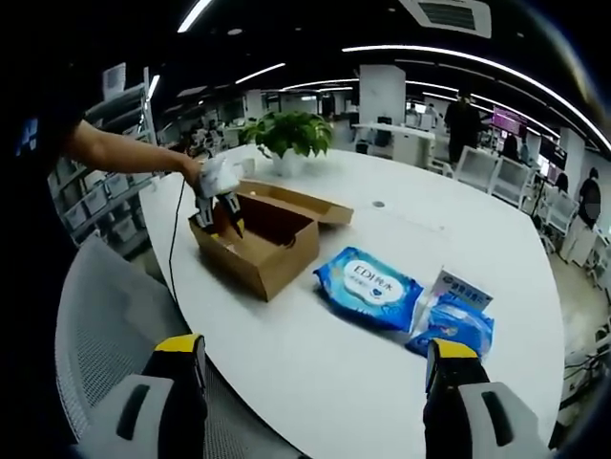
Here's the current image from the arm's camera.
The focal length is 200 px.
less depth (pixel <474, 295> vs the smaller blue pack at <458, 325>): The smaller blue pack at <458, 325>.
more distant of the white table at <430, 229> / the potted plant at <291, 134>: The potted plant.
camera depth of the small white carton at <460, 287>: 10.9 in.
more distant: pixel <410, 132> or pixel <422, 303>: Pixel <410, 132>.
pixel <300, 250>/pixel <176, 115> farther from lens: Pixel <176, 115>.
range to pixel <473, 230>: 19.1 in.
